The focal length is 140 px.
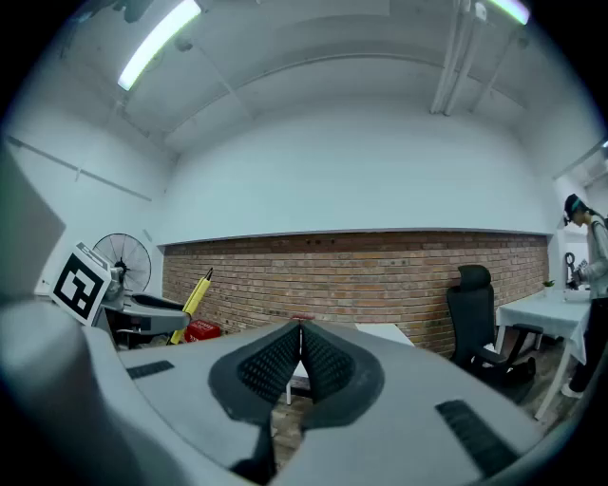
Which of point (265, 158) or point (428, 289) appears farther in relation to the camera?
point (265, 158)

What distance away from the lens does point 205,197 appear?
1.320 meters

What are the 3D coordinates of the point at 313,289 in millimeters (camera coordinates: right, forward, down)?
(70, 1045, 331)

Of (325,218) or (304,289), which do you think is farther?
(304,289)

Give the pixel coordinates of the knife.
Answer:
(196, 291)

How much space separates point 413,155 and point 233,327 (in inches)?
84.03

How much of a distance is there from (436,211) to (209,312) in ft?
7.171

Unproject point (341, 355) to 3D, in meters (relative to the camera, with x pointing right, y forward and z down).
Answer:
(0.019, 0.063, 0.058)

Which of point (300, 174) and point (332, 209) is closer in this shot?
point (332, 209)

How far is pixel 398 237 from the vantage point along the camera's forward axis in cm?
93.7

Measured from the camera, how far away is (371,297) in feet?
3.042

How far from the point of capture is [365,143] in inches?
37.29

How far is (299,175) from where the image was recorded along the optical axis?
105.1 cm

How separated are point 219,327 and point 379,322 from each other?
4.775 feet

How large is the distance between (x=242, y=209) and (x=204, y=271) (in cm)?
84.4

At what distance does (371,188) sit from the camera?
0.898 meters

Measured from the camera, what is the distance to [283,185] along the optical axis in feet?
3.530

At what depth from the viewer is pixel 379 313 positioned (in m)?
0.893
